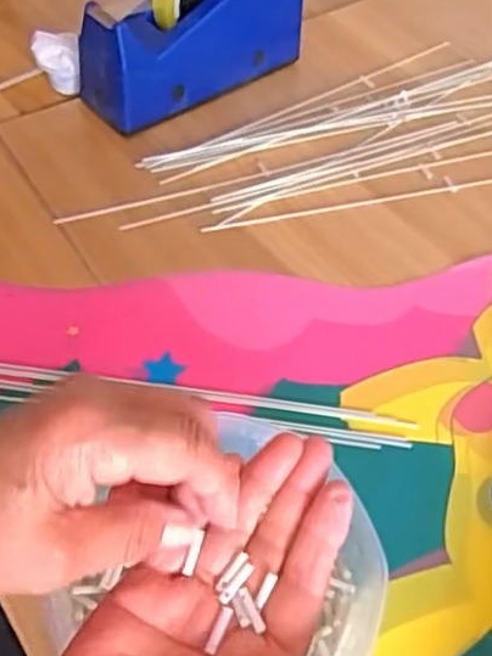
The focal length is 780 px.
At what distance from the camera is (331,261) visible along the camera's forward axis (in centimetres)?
57.2

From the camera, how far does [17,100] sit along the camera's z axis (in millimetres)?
682

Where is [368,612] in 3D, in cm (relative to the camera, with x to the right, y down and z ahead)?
(6.2, 14.4, 40.6)

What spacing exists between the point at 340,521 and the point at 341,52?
0.564m

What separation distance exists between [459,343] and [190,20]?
337 millimetres

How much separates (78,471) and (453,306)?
0.363 metres

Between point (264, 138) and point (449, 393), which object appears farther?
point (264, 138)

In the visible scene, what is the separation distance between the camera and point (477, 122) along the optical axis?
0.685 meters

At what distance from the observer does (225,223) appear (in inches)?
23.25

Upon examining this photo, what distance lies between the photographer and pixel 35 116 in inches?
26.26

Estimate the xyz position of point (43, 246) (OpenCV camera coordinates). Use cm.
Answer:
(-14.8, -6.0, 57.0)

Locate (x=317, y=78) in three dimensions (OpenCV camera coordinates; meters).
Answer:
(0.067, -0.235, 0.721)

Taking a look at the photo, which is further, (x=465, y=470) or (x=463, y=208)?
(x=463, y=208)

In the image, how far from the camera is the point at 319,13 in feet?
2.630

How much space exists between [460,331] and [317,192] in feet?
0.532

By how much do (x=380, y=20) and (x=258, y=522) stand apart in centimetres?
63.4

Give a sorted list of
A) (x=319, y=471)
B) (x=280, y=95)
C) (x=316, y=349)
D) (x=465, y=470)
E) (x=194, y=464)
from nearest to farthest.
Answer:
1. (x=194, y=464)
2. (x=319, y=471)
3. (x=465, y=470)
4. (x=316, y=349)
5. (x=280, y=95)

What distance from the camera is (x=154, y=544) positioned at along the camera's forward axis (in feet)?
0.950

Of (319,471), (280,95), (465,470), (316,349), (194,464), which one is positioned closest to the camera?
(194,464)

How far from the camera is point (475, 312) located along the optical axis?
21.69 inches

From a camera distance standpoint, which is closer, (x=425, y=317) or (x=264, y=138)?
(x=425, y=317)

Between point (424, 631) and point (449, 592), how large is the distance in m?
0.026

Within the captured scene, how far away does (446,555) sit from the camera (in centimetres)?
43.6
